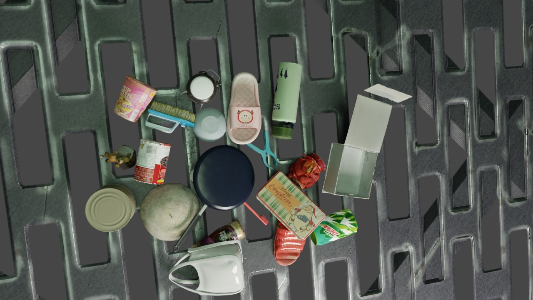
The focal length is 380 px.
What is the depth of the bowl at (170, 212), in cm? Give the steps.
Edges: (139, 208), (200, 208)
Actual size ≈ 17.8 cm
Apparent size = 200 − 139 = 61 px
Depth = focal length × actual size / apparent size = 380 × 17.8 / 61 = 110.9 cm
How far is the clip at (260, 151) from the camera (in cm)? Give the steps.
Edges: (250, 142), (270, 168)
Actual size ≈ 10.3 cm
Apparent size = √((270 − 250)² + (168 − 142)²) = 33 px
Depth = focal length × actual size / apparent size = 380 × 10.3 / 33 = 118.6 cm
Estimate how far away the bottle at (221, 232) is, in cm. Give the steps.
Edges: (191, 247), (240, 224)
Actual size ≈ 16.8 cm
Apparent size = √((240 − 191)² + (247 − 224)²) = 54 px
Depth = focal length × actual size / apparent size = 380 × 16.8 / 54 = 118.2 cm
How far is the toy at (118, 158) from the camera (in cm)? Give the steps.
Edges: (99, 156), (136, 156)
Actual size ≈ 10.5 cm
Apparent size = 136 − 99 = 37 px
Depth = focal length × actual size / apparent size = 380 × 10.5 / 37 = 107.8 cm
